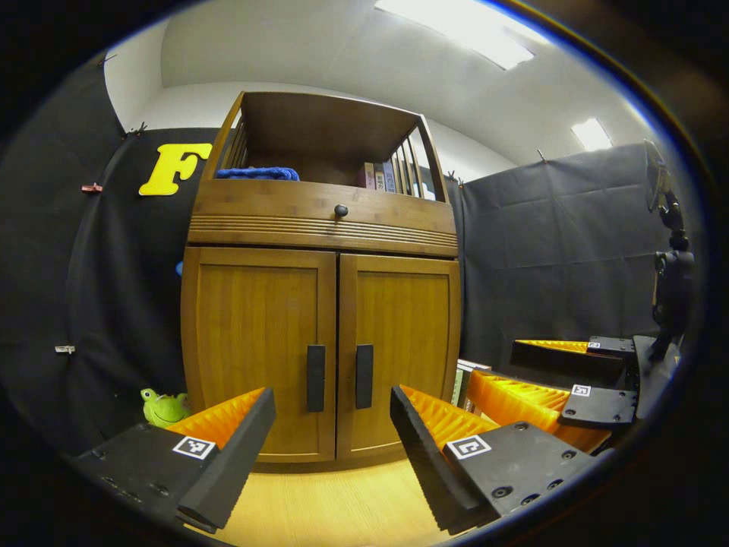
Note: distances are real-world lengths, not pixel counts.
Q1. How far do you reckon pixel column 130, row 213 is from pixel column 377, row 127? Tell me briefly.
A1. Looks like 1023 millimetres.

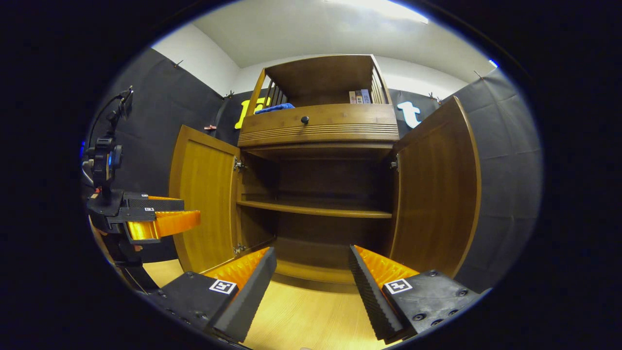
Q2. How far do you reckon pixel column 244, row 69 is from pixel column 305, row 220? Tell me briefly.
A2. Looks like 2651 millimetres.

